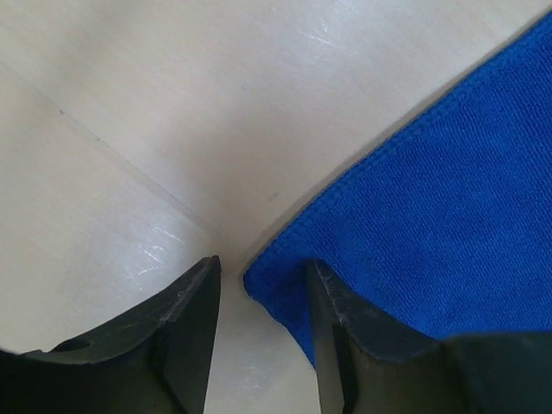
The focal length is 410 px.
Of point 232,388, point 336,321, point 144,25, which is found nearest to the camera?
point 336,321

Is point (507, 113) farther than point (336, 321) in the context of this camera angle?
Yes

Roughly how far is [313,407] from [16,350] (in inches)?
4.72

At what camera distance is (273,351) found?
0.524ft

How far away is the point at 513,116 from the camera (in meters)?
0.141

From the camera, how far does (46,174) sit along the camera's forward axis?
144 mm

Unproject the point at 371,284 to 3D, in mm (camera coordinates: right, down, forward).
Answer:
(36, 29, 153)

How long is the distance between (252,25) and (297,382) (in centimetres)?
13.4

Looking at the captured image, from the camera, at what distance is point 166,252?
150mm

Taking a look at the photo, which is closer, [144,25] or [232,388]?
[144,25]

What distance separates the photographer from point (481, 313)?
0.515 ft

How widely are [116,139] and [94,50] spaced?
2.9 cm

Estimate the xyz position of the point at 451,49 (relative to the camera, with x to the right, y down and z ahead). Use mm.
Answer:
(59, -53, 139)

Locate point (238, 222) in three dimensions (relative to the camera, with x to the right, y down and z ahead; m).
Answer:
(-0.014, 0.006, 0.149)

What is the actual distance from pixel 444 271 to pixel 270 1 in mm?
114

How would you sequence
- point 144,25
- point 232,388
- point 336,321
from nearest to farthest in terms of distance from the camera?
point 336,321 → point 144,25 → point 232,388

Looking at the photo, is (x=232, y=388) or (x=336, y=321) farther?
(x=232, y=388)

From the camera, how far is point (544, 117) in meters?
0.140

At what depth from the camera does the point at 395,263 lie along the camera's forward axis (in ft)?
0.497

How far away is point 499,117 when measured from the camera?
0.460ft

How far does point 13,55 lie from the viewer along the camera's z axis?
0.137 m

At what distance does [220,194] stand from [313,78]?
5.1 centimetres

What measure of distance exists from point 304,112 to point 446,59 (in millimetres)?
51
